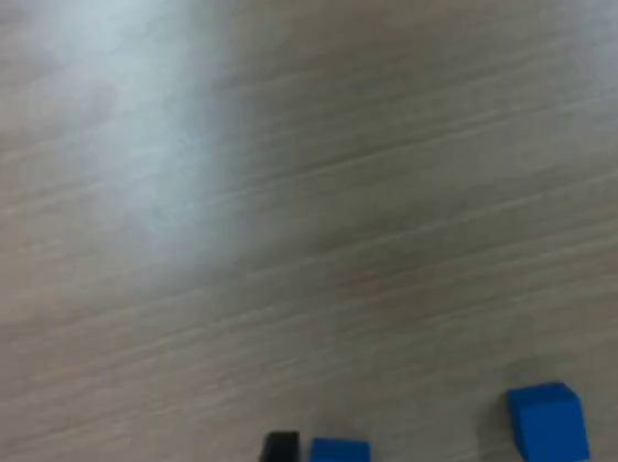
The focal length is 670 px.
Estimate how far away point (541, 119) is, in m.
0.299
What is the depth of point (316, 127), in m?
0.299
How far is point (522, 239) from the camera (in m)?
0.300
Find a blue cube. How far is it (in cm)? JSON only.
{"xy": [546, 410], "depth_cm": 27.6}
